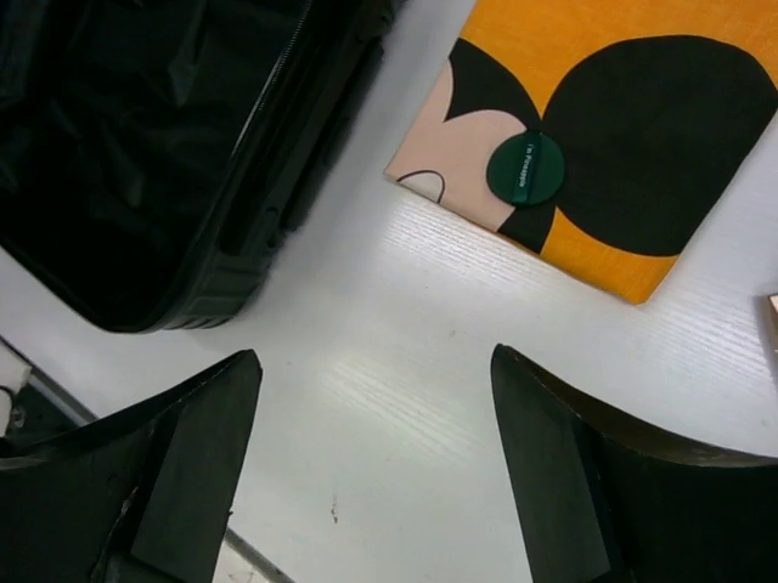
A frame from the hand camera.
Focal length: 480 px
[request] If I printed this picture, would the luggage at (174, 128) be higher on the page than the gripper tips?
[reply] Yes.
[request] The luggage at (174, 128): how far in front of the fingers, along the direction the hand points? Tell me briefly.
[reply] About 333 mm, forward only.
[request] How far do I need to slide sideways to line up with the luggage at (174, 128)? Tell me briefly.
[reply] 199 mm to the left, more or less.
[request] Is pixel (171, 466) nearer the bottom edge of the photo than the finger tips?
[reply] Yes.
